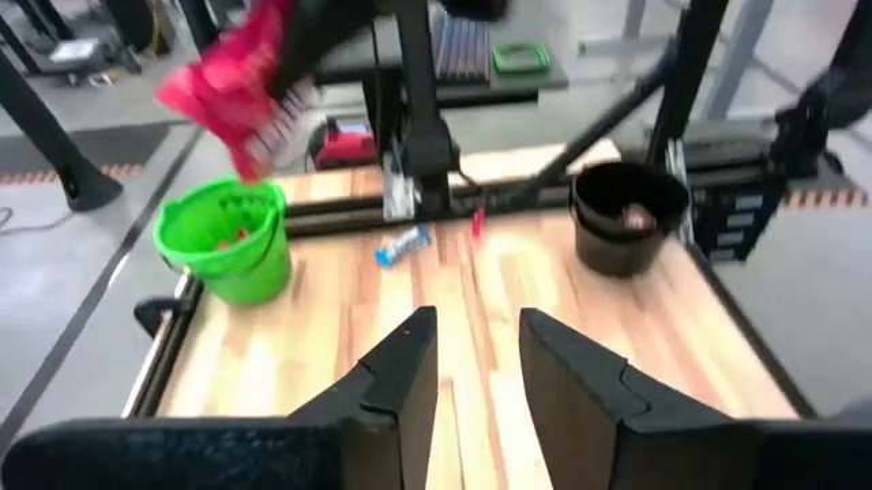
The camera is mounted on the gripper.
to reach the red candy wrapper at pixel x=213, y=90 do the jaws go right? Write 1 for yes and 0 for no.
0
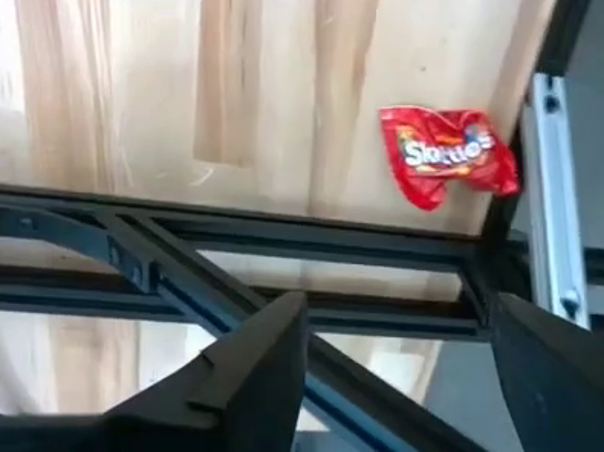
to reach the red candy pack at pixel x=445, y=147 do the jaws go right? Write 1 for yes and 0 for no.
1
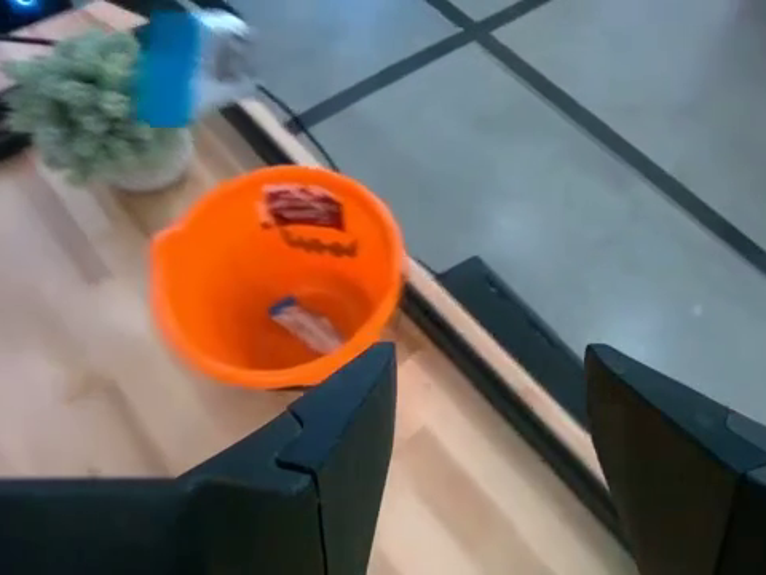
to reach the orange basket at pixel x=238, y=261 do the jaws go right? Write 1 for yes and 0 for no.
0
